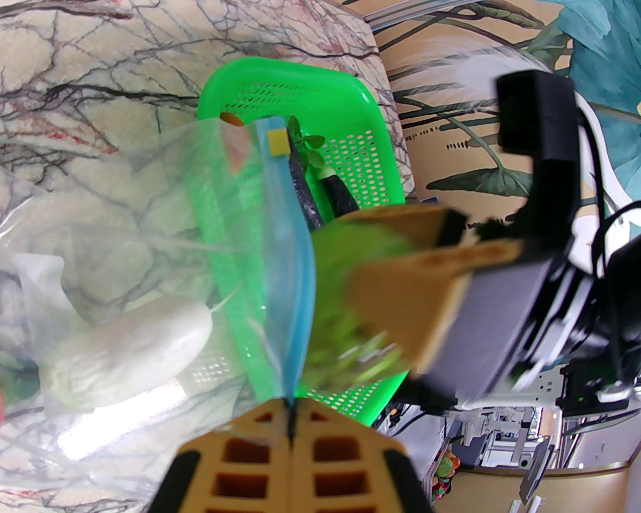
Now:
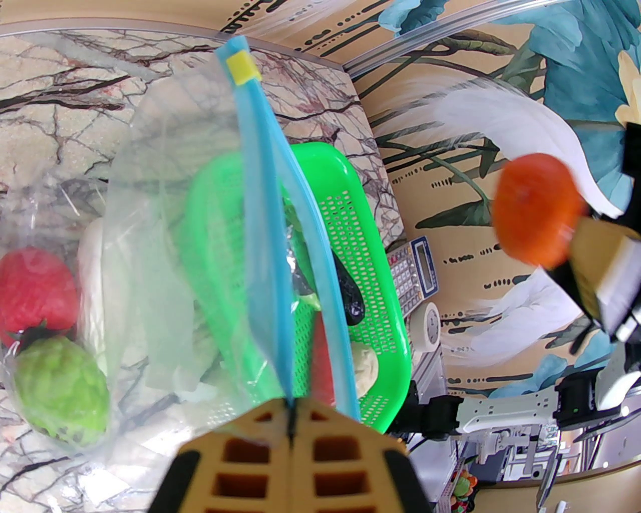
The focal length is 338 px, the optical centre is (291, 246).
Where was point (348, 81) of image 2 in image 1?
[368, 32]
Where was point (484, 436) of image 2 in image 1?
[475, 416]
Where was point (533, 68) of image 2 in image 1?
[559, 46]
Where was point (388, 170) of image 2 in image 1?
[403, 126]
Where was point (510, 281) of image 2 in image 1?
hidden
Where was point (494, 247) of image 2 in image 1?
[505, 218]
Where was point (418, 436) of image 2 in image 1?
[415, 408]
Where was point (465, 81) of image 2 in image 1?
[490, 47]
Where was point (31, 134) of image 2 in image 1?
[26, 38]
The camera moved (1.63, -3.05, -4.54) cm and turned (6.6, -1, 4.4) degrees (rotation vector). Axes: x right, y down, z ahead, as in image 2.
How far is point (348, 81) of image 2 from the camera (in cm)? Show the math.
Same point in image 1: (368, 32)
Lens distortion: too large to triangulate
Depth ≈ 71.5 cm
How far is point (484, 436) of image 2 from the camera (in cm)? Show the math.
Same point in image 1: (475, 416)
Lens distortion: too large to triangulate
Depth ≈ 79.2 cm
